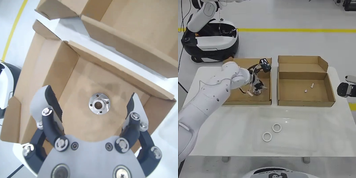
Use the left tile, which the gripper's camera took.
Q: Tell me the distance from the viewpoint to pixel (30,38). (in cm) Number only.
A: 113.8
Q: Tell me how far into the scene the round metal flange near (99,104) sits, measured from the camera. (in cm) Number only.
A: 19.9
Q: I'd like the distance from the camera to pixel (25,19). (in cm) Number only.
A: 113.6
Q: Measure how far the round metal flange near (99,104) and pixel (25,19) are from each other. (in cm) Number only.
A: 173.1
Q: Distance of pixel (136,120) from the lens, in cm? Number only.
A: 7.3
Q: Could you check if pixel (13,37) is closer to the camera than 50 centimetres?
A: No.
